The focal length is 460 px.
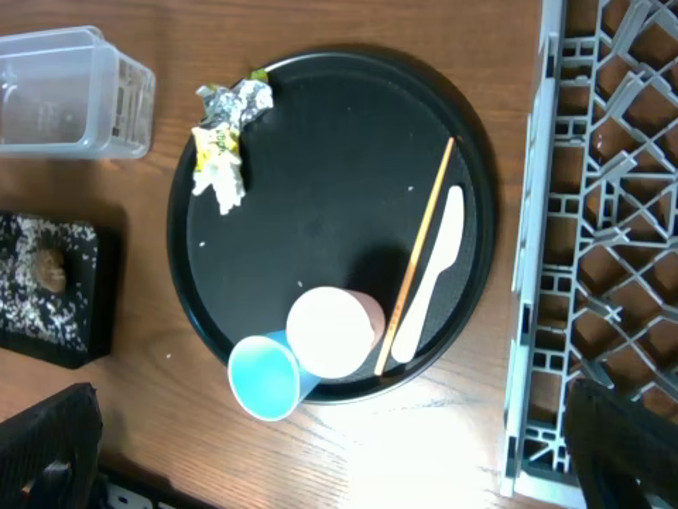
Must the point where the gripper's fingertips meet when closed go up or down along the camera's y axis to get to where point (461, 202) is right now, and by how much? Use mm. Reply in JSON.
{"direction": "up", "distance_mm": 82}

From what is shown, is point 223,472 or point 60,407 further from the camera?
point 223,472

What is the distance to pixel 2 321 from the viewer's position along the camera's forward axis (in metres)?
0.638

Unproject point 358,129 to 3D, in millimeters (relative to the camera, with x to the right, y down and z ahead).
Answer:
(20, -128, 470)

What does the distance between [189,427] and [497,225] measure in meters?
0.418

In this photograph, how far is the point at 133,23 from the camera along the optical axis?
22.85 inches

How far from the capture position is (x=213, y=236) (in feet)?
1.735

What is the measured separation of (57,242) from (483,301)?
0.522 metres

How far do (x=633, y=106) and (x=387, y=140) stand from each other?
0.698 feet

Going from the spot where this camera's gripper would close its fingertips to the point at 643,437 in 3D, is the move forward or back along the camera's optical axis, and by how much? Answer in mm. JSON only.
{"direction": "back", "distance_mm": 23}

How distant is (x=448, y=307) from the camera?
43.6cm

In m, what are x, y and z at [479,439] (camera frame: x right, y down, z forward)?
(0.132, 0.173, 0.432)

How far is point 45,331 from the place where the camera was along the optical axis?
1.965 ft

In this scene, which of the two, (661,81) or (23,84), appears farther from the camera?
(23,84)

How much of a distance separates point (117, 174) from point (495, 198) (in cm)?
46.3

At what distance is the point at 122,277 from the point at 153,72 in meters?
0.262

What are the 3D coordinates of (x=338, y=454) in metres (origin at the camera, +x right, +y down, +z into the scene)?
(-0.001, 0.210, 0.481)

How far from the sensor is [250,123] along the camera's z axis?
0.514 metres

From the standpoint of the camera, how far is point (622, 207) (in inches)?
15.09

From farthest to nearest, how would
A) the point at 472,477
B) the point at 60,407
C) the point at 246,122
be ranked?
1. the point at 246,122
2. the point at 472,477
3. the point at 60,407

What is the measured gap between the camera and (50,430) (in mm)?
76

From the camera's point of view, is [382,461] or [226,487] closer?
[382,461]

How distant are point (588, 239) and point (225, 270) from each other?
36.8 centimetres

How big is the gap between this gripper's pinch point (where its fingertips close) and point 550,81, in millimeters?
317

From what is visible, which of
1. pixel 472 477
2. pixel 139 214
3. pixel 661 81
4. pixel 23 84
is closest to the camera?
pixel 661 81

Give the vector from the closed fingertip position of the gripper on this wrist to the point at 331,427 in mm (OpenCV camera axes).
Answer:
(-7, 148, 389)

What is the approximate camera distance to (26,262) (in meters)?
0.606
